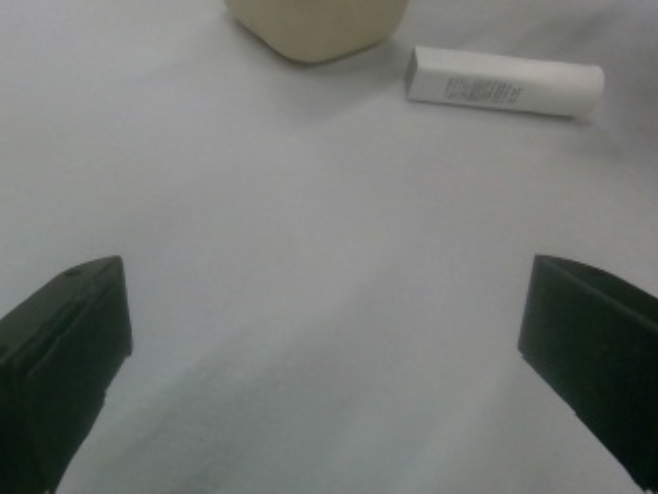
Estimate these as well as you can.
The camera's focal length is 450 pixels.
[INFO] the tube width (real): 1.0 inches
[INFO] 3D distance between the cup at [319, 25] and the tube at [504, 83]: 3.6 inches
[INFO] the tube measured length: 3.6 inches
